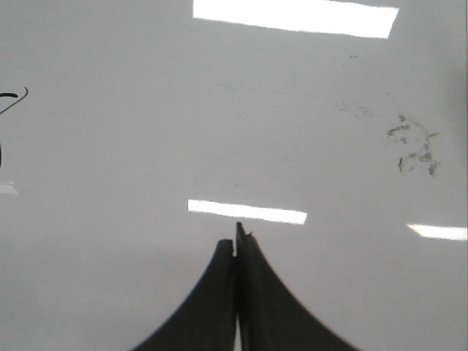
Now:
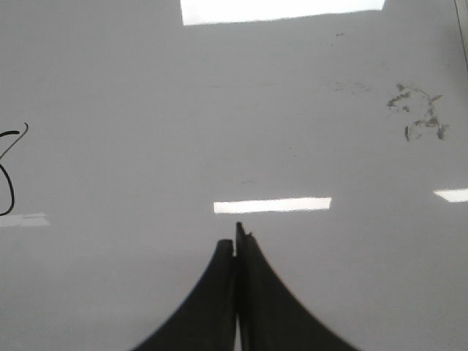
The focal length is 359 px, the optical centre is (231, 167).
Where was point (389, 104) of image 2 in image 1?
[388, 133]
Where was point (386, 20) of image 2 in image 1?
[398, 51]
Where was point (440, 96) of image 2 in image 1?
[438, 134]
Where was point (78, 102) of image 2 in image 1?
[82, 77]
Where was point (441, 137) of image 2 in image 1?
[432, 174]
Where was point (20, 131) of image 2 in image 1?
[19, 95]
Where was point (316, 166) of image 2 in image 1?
[309, 181]
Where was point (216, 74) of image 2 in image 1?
[226, 74]
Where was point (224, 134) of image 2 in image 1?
[224, 134]
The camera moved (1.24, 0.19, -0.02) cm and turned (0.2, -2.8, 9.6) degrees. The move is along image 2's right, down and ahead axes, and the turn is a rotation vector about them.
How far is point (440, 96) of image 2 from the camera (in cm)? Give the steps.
Same point in image 1: (438, 134)
Lens distortion: small
Corrected for the turn = (438, 134) rotated by (-0.2, 2.8, -9.6) degrees = (453, 98)
Shift in x = 453 - 440 = 13 px
Pixels from centre = 453 - 231 = 222 px
Depth = (focal length * move right - pixels from centre * move ahead) / shift = (359 * 1.24 - 222 * (-0.02)) / 13 = (445.16 - (-4.44)) / 13 = 449.6 / 13 = 34.6 cm
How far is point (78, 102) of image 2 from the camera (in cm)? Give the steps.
Same point in image 1: (82, 77)
Lens distortion: small
Corrected for the turn = (82, 77) rotated by (-0.2, 2.8, -9.6) degrees = (90, 104)
Shift in x = 90 - 78 = 12 px
Pixels from centre = 90 - 231 = -141 px
Depth = (focal length * move right - pixels from centre * move ahead) / shift = (359 * 1.24 - (-141) * (-0.02)) / 12 = (445.16 - 2.82) / 12 = 442.34 / 12 = 36.9 cm
